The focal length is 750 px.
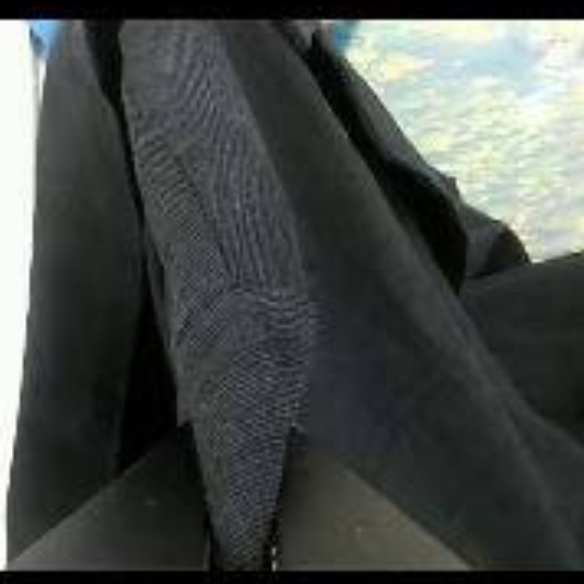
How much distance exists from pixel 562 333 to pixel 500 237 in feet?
0.273

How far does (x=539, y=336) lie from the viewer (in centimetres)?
41.0

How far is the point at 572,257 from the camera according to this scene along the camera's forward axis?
43.8 cm

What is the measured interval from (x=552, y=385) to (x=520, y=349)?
2.5 centimetres

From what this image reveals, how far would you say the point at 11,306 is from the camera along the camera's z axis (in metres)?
0.541

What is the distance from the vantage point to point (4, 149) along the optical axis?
2.185ft

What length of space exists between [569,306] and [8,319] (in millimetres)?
372

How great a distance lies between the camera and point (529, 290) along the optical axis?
1.400 feet

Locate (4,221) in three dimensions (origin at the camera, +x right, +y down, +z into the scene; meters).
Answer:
(-0.233, -0.058, 0.601)

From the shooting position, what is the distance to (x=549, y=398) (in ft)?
1.291

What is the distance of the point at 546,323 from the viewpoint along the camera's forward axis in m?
0.413

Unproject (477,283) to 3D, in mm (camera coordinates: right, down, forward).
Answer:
(105, -4, 438)

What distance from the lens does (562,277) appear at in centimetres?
42.8

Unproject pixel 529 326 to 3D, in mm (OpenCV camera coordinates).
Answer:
(127, 19, 414)

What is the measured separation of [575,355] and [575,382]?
15 millimetres

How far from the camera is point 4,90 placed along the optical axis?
729 millimetres

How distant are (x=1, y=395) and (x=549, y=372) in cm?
34.0
